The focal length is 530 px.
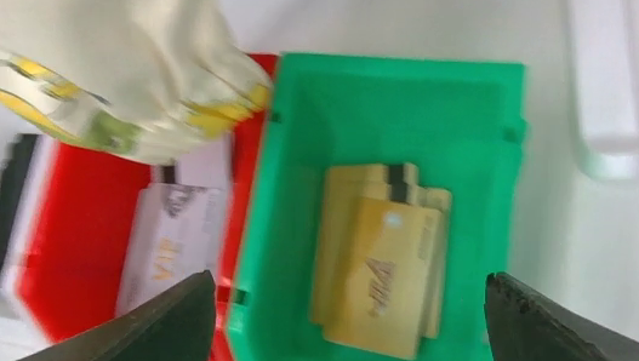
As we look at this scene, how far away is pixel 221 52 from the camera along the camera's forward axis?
19.0cm

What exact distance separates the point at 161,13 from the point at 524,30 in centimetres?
23.1

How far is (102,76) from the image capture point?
167mm

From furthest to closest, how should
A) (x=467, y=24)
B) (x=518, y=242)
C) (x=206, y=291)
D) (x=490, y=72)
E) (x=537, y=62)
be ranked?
(x=467, y=24) > (x=537, y=62) > (x=518, y=242) > (x=490, y=72) > (x=206, y=291)

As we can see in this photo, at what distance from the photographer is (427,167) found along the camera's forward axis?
0.309 metres

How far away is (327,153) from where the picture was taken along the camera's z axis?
12.66 inches

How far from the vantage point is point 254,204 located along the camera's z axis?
9.97 inches

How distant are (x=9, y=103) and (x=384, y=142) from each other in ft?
0.648

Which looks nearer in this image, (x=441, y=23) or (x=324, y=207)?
(x=324, y=207)

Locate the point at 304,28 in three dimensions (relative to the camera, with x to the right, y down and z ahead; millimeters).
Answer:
(-9, -101, 363)

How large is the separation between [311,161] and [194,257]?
96 millimetres

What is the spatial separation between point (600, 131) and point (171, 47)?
8.59 inches

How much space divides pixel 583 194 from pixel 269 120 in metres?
0.174

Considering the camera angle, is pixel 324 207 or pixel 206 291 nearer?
pixel 206 291

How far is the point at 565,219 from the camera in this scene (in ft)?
0.913

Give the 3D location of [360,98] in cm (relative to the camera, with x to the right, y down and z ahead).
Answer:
(2.2, -4.3, 28.2)

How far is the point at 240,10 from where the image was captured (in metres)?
0.382

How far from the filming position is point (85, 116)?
0.187 m

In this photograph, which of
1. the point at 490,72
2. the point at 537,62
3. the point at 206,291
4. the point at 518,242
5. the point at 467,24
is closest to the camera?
the point at 206,291

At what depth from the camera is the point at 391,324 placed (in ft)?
0.932

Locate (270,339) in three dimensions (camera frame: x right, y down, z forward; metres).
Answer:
(-0.024, 0.081, 0.261)

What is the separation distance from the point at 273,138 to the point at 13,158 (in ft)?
0.797
